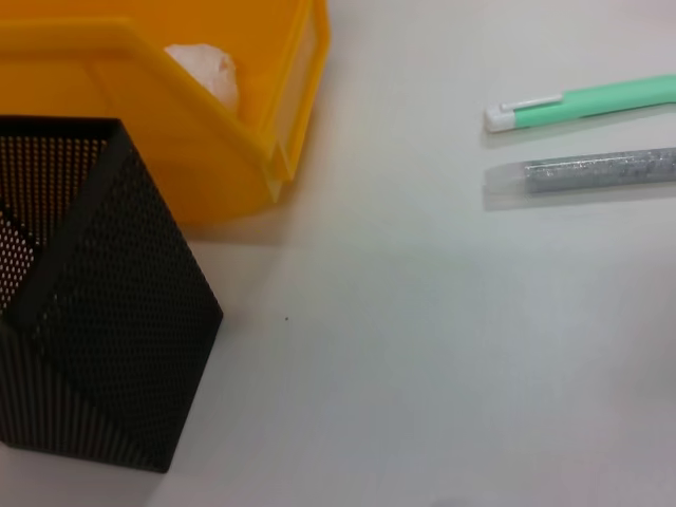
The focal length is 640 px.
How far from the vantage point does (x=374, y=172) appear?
31.9cm

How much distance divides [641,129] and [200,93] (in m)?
0.209

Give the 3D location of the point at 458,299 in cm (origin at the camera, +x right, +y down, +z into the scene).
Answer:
(5.3, 1.8, 26.8)

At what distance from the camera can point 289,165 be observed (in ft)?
0.922

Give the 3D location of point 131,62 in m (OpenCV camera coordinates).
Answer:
(-0.071, -0.069, 0.230)

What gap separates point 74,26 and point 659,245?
23.9 cm

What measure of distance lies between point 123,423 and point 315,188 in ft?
0.501

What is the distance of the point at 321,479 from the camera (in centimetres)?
23.1

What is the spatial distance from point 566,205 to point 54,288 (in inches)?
8.49

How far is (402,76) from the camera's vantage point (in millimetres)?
362

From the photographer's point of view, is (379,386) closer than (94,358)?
No

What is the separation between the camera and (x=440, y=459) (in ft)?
0.750

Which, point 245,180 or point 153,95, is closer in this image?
point 153,95

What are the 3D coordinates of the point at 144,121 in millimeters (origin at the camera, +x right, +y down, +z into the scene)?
(-73, -53, 254)

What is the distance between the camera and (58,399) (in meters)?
0.196

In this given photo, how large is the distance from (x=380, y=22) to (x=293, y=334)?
221 mm

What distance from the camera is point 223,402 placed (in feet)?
0.836

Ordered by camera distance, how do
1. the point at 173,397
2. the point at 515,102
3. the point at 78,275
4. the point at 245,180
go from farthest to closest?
the point at 515,102, the point at 245,180, the point at 173,397, the point at 78,275

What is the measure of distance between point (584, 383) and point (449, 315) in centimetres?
5.6

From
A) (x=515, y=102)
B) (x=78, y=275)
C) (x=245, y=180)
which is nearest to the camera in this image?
(x=78, y=275)

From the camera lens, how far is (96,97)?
247 millimetres

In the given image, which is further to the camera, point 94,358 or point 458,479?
point 458,479

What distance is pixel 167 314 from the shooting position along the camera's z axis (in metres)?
0.231
